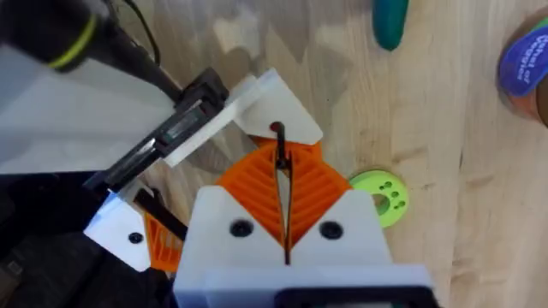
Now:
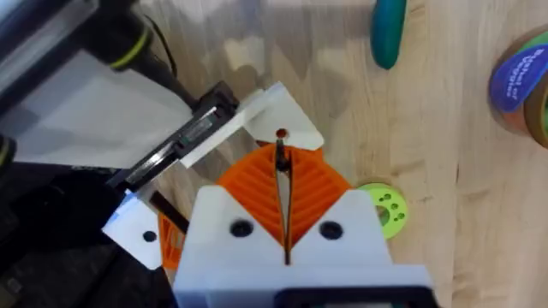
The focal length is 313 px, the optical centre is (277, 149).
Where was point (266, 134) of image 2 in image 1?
[259, 128]
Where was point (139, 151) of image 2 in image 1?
[117, 151]
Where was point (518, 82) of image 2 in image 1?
[531, 64]
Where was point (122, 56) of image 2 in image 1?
[65, 52]
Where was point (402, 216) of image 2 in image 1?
[403, 203]
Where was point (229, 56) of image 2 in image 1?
[218, 37]
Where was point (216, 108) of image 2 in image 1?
[201, 101]
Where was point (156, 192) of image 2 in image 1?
[141, 191]
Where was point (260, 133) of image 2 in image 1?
[253, 127]
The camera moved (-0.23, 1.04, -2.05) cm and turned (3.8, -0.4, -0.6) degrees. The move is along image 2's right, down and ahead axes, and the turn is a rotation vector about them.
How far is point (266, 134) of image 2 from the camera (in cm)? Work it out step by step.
Same point in image 1: (259, 128)
Lens distortion: small
Corrected for the turn = (259, 128) rotated by (-3.8, 0.4, 0.6) degrees = (261, 149)
Shift in y = 149 - 134 = 15 px
Pixels from centre = 149 - 149 = 0 px
Depth = (focal length · move down - pixels from centre · move ahead) / shift = (313 · 1.04 - 0 · (-2.05)) / 15 = (325.52 - 0) / 15 = 325.52 / 15 = 21.7 cm
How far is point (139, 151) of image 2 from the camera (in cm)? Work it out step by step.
Same point in image 1: (117, 151)
Lens distortion: small
Corrected for the turn = (117, 151) rotated by (-3.8, 0.4, 0.6) degrees = (119, 170)
Shift in x = 119 - 139 = -20 px
Pixels from centre = 119 - 277 = -158 px
Depth = (focal length · move right - pixels from centre · move ahead) / shift = (313 · (-0.23) - (-158) · (-2.05)) / (-20) = (-71.99 - 323.9) / (-20) = -395.89 / (-20) = 19.8 cm
